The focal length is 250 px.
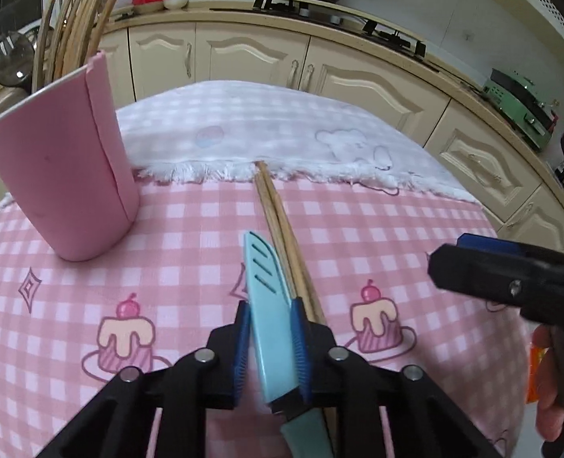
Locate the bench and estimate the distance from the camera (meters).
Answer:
(407,234), 0.183 meters

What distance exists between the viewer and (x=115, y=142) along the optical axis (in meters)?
0.108

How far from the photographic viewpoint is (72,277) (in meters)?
0.112

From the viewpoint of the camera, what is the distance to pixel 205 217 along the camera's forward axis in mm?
157

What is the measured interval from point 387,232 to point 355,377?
13.4cm

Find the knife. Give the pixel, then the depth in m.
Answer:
(271, 298), 0.125 m

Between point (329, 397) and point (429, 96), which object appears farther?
point (429, 96)

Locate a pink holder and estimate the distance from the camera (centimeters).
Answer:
[62, 182], 8.1 centimeters

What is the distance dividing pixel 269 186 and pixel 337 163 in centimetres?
7.1

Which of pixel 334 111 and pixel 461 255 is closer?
pixel 461 255

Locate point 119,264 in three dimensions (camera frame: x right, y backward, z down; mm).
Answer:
(-98, -125, 20)

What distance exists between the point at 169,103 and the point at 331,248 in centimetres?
24.4

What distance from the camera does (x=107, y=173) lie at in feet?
0.345

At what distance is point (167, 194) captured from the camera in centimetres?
16.3

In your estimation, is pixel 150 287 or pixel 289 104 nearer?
pixel 150 287

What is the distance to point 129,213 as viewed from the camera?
0.137 m

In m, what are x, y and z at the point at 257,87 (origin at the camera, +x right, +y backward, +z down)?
(-0.030, -0.291, -0.191)

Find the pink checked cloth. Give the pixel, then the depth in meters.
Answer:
(186, 282), 0.128 meters

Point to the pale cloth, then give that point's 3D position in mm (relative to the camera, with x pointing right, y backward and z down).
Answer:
(267,122), at (-14, -236, -109)

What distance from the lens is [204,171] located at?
179 millimetres

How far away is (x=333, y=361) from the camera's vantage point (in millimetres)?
75

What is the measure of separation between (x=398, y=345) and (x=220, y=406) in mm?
113
